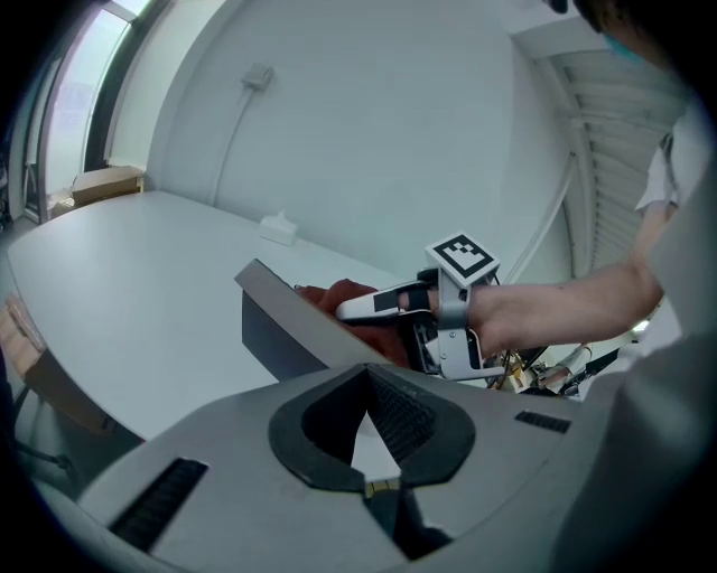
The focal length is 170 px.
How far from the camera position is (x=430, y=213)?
640 mm

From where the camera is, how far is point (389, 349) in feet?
0.57

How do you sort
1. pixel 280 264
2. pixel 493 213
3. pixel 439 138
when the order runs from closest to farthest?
pixel 280 264 < pixel 439 138 < pixel 493 213

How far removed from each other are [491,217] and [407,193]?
0.50m

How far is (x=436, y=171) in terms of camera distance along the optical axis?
1.844 feet

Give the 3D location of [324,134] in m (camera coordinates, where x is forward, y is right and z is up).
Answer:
(0.448, -0.121, 0.503)

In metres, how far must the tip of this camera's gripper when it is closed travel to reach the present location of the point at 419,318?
0.09

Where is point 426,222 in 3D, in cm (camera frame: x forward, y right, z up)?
(65.6, 27.4, 26.3)

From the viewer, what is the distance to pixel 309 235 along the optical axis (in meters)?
0.61

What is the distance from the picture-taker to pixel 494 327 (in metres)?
0.13

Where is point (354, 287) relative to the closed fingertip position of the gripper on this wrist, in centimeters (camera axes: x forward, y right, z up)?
(9.9, -1.5, 5.1)

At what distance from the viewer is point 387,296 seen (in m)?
0.17

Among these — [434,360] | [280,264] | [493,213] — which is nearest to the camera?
[434,360]

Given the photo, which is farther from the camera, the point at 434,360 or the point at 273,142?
the point at 273,142

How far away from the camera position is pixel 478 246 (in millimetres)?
166

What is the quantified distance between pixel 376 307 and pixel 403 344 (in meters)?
0.06

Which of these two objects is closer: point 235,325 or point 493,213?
point 235,325

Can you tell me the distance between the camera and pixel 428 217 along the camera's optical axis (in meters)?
0.65

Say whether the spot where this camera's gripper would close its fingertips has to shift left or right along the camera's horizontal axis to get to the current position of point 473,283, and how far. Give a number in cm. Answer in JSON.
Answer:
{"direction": "right", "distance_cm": 9.9}

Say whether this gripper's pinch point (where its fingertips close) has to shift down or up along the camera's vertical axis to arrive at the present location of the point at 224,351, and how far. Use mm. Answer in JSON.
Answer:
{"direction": "down", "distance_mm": 34}

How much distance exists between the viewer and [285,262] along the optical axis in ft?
1.29

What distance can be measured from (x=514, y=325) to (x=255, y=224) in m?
0.66

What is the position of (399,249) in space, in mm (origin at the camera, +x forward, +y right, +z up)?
(699, 165, 154)

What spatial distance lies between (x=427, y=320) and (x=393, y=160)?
60.4cm

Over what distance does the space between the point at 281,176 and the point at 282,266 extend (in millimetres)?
364

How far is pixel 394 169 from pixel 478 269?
56.4 cm

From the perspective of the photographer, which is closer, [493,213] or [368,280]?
[368,280]
